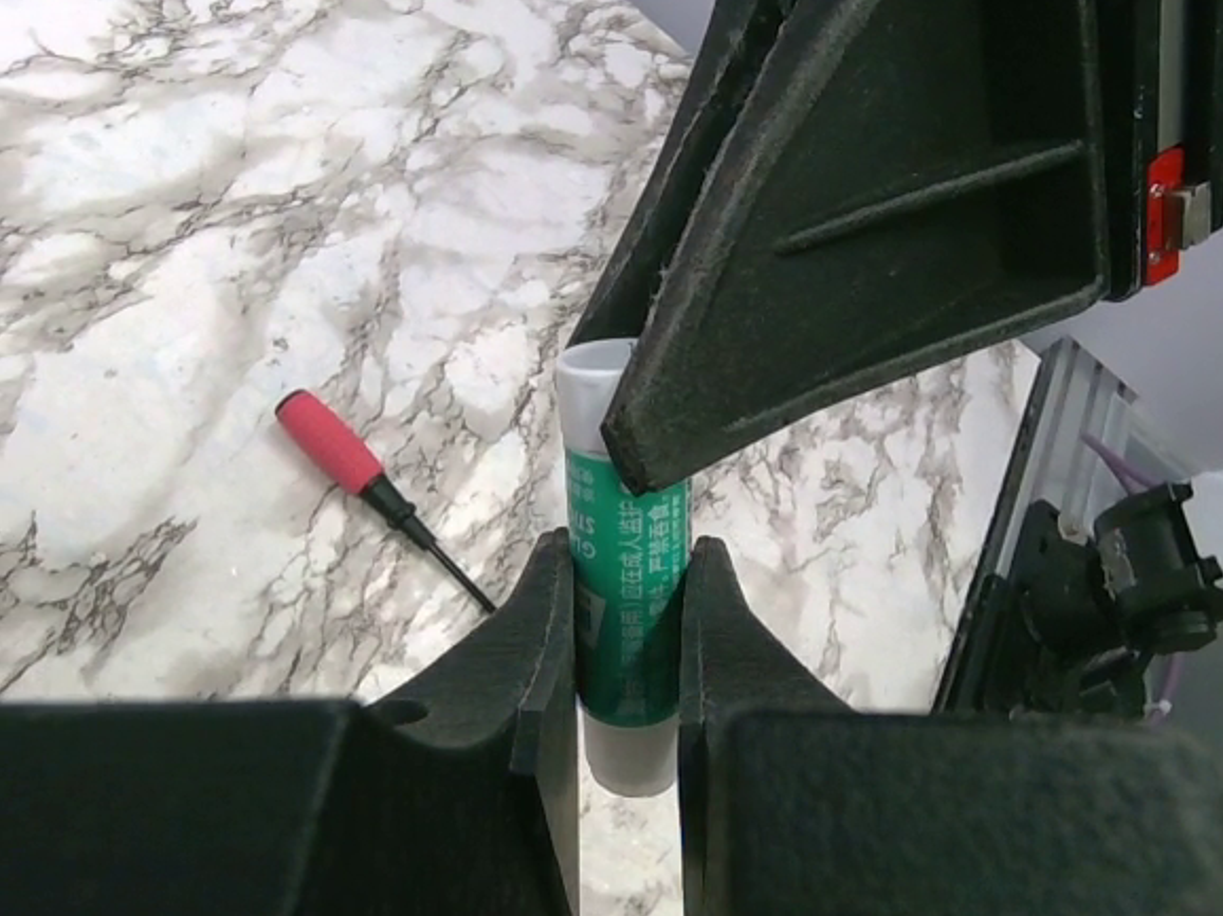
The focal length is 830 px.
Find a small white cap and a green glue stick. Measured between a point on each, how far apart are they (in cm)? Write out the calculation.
Small white cap: at (633, 760), depth ≈ 4.1 cm
Green glue stick: at (627, 538), depth ≈ 11.9 cm
Gap in the image plane ≈ 0.6 cm
Depth gap = 11.9 - 4.1 = 7.8 cm
Total distance = √(gap in the image plane² + depth gap²) = √(0.6² + 7.8²) = 7.8 cm
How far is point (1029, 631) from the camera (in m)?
0.558
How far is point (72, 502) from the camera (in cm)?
34.7
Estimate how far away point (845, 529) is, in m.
0.542
